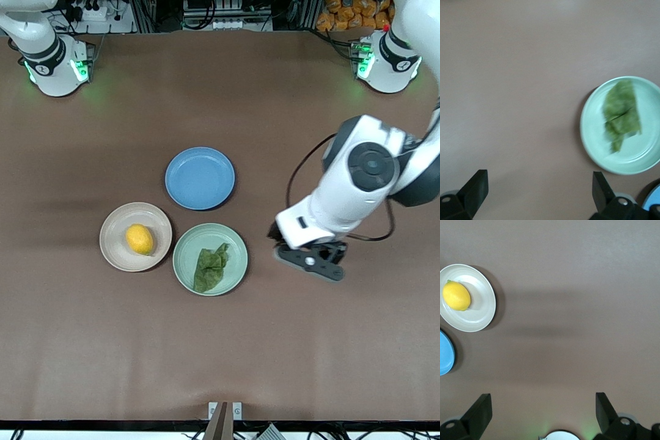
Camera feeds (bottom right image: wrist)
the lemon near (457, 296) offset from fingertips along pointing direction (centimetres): 33.7
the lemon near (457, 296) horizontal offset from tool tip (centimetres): 25.6 left
